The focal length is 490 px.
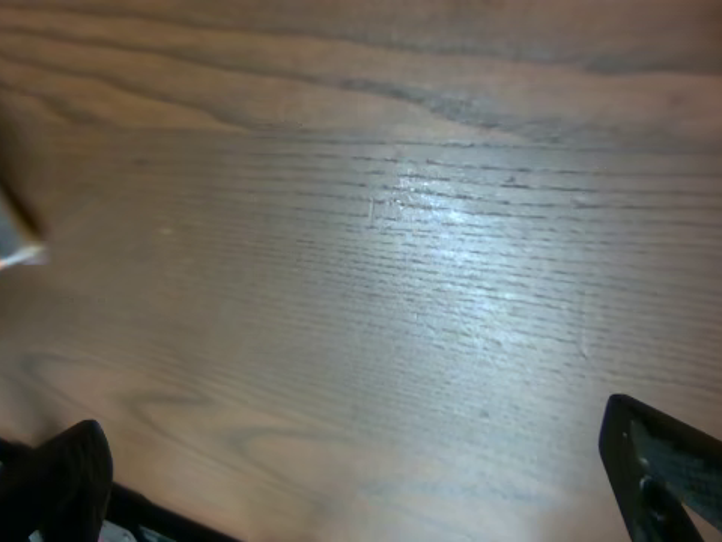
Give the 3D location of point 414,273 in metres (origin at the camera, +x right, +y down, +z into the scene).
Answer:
(0.021, 0.001, 0.193)

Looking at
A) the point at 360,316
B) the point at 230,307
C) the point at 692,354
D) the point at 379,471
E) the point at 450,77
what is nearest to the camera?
the point at 450,77

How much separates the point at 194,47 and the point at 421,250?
11.1 cm

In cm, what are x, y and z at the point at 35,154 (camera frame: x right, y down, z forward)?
(-16.4, -5.9, 23.6)

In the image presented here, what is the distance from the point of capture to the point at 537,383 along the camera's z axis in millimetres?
202

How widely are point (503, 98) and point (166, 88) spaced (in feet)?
0.413

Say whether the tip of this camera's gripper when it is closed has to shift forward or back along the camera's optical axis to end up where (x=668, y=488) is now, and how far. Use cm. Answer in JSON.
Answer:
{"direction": "back", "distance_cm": 1.9}

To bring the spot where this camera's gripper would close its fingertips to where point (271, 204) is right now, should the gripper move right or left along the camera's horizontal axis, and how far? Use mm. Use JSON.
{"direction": "left", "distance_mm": 33}

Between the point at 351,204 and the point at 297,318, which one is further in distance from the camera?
the point at 297,318

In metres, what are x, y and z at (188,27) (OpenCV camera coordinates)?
(-0.061, -0.086, 0.168)

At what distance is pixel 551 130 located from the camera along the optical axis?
14.5 cm

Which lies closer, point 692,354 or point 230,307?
point 692,354

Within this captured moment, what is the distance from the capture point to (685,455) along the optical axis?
0.073m

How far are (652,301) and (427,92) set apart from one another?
0.100 meters

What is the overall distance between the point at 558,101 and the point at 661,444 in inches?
3.87

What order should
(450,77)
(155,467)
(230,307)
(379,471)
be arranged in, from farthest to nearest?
(155,467) → (379,471) → (230,307) → (450,77)

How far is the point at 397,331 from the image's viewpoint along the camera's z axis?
0.214 meters

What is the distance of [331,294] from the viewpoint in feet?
0.708

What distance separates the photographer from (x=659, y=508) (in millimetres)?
82

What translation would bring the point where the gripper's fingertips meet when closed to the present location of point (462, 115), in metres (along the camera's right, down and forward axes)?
(0.036, -0.082, 0.057)

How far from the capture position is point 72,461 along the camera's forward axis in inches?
3.09

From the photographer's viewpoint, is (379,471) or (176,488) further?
(176,488)

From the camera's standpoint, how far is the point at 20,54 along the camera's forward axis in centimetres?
20.3

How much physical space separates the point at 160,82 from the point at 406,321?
13.8cm

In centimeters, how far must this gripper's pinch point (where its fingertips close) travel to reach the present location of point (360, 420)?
17.2

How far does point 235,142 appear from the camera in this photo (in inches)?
7.41

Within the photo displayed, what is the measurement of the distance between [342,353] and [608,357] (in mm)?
114
